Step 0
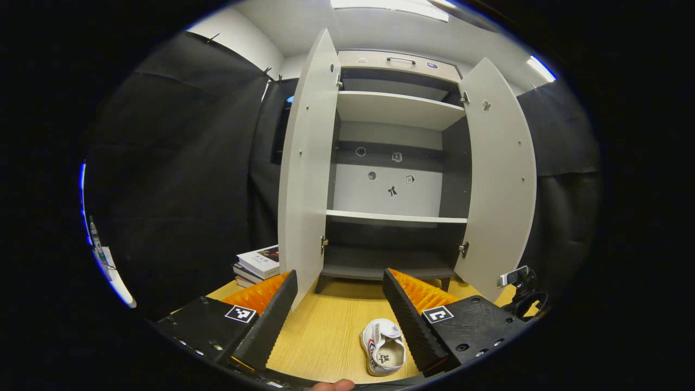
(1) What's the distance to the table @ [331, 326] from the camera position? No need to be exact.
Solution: ~31 cm
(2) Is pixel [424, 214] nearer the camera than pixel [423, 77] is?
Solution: No
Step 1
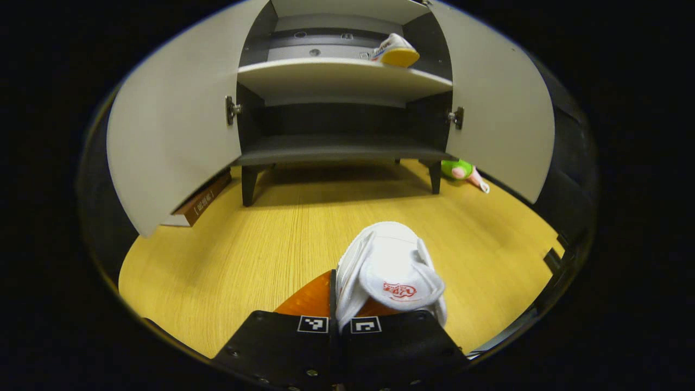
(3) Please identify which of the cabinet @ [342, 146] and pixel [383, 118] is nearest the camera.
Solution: The cabinet @ [342, 146]
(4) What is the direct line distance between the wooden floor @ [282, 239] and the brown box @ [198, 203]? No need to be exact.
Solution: ~21 cm
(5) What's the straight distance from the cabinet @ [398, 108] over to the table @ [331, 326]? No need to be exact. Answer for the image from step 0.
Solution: ~76 cm
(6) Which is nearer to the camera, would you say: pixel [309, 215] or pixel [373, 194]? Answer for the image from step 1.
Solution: Pixel [309, 215]
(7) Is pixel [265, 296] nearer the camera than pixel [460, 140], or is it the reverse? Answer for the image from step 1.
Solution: Pixel [265, 296]
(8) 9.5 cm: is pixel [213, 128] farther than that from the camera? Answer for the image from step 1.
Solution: Yes
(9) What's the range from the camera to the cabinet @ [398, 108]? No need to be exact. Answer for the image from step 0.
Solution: ~50 cm
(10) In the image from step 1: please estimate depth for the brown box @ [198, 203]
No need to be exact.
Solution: ~25 cm
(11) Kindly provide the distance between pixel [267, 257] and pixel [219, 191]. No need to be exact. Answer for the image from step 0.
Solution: ~47 cm
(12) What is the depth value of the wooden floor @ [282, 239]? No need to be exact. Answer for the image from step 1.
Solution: ~24 cm
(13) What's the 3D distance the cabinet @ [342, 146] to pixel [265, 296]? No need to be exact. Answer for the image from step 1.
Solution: ~28 cm
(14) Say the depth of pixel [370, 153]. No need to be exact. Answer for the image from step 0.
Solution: ~67 cm
